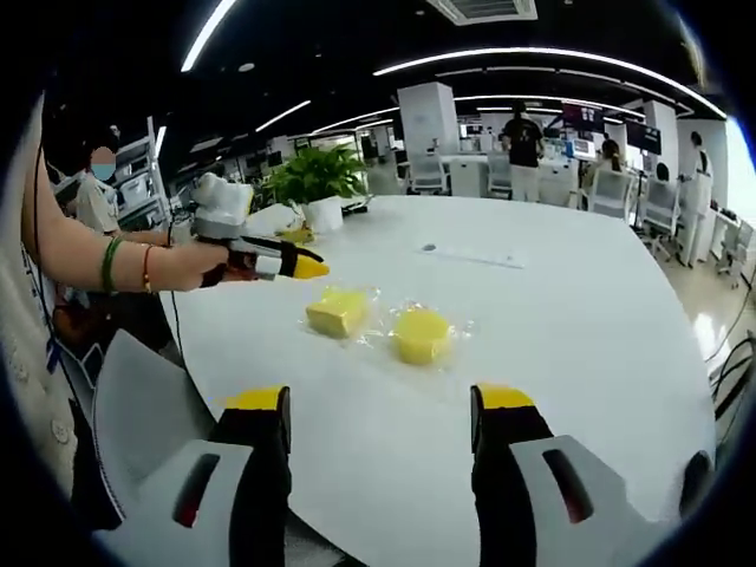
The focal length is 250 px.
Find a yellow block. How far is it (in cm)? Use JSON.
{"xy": [421, 331], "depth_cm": 32.7}
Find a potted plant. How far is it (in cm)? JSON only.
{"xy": [315, 177], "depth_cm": 76.3}
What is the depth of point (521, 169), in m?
2.25
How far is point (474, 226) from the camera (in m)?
0.74
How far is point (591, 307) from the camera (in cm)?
32.8
